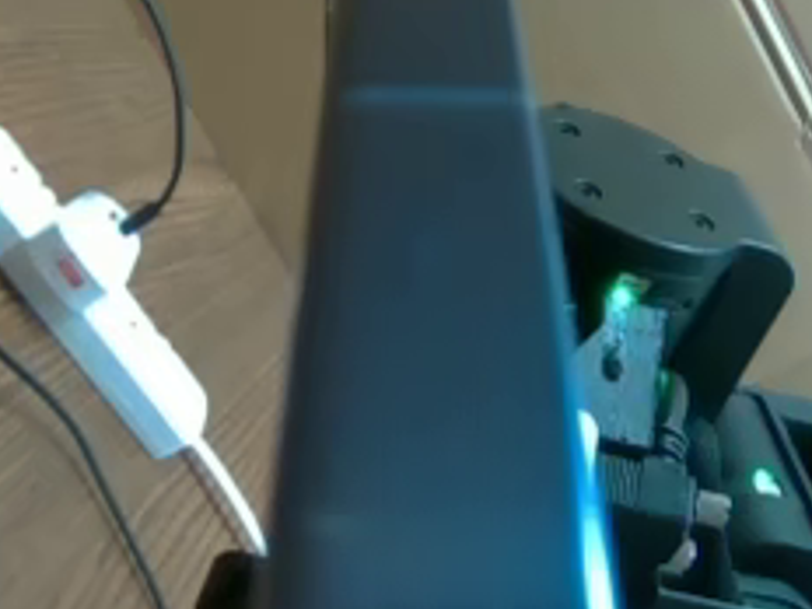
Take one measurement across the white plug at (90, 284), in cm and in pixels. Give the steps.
Actual size ≈ 6.4 cm
Edge pixels: (46, 321), (138, 245)
Apparent size = √((138 − 46)² + (321 − 245)²) = 119 px
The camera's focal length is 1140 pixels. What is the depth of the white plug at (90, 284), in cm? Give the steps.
Distance = focal length × actual size ÷ apparent size = 1140 × 6.4 ÷ 119 = 61.3 cm
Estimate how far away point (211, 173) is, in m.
0.946
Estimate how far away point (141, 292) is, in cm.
73.7
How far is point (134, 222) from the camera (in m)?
0.619
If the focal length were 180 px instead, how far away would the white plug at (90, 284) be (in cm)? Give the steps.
Distance = focal length × actual size ÷ apparent size = 180 × 6.4 ÷ 119 = 9.7 cm
